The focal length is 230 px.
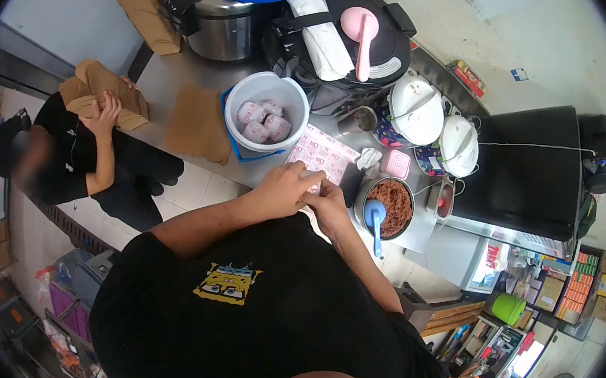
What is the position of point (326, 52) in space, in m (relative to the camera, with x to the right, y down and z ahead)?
(0.045, -0.262, 0.375)

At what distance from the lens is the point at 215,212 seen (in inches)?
15.33

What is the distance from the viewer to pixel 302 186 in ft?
1.463

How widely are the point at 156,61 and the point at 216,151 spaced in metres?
0.468

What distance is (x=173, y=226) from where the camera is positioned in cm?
35.8

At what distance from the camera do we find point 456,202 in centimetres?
87.7

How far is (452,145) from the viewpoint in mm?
700

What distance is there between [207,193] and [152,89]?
907 millimetres

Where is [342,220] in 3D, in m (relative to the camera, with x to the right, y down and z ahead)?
(0.079, 0.063, 0.443)

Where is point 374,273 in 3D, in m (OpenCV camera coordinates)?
(0.152, 0.181, 0.438)

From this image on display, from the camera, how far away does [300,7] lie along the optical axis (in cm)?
37.5

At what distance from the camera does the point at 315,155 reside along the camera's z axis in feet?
2.694

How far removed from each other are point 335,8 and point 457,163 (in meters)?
0.689

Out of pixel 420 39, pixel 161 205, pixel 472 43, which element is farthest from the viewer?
pixel 161 205

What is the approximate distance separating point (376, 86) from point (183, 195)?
4.498ft

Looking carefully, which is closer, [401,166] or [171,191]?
[401,166]

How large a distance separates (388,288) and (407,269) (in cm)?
179.8

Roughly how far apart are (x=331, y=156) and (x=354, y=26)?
1.609 feet

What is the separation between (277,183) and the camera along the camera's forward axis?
42.0cm

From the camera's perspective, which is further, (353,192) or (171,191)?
(171,191)

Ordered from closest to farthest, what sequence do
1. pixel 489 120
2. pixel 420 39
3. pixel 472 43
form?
1. pixel 472 43
2. pixel 420 39
3. pixel 489 120

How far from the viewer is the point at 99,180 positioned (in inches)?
20.63
